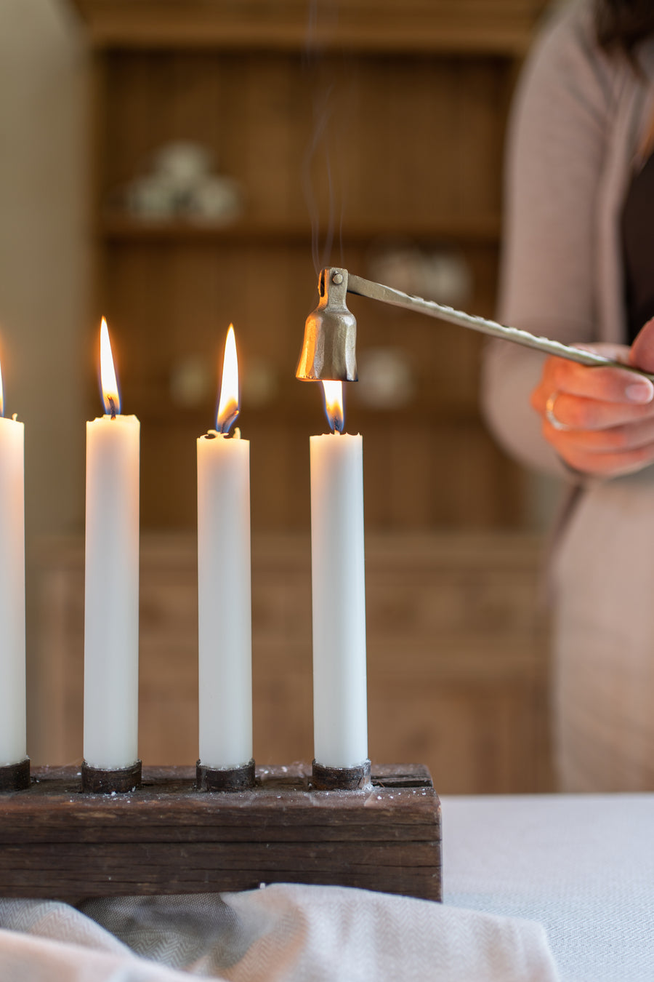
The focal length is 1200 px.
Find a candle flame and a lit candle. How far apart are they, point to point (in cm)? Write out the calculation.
Candle flame: at (229, 386), depth ≈ 47.2 cm
Lit candle: at (112, 581), depth ≈ 47.2 cm
Difference across the image ≈ 9.0 cm
Depth difference = 47.2 - 47.2 = 0.0 cm
Distance = √(difference across the image² + depth difference²) = √(9.0² + 0.0²) = 9.0 cm
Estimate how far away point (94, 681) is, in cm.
47.3
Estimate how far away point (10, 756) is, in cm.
48.8
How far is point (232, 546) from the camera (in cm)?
47.2
